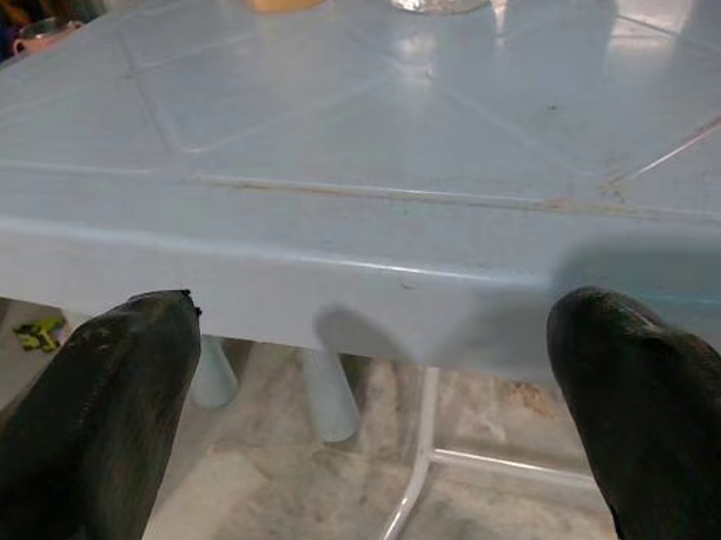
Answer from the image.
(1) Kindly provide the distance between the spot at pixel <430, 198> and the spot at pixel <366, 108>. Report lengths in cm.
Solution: Measured point to point, the spot at pixel <430, 198> and the spot at pixel <366, 108> are 7.2 centimetres apart.
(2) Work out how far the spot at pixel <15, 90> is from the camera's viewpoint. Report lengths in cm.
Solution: From the lens, the spot at pixel <15, 90> is about 29.9 centimetres away.
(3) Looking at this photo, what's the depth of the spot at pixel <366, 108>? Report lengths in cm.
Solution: The spot at pixel <366, 108> appears at a camera distance of 23.3 centimetres.
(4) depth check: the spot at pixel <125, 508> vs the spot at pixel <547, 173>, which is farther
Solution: As for the spot at pixel <125, 508> and the spot at pixel <547, 173>, the farther away is the spot at pixel <547, 173>.
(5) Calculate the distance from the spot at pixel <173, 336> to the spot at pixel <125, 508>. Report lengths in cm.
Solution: The Euclidean distance from the spot at pixel <173, 336> to the spot at pixel <125, 508> measures 2.8 centimetres.
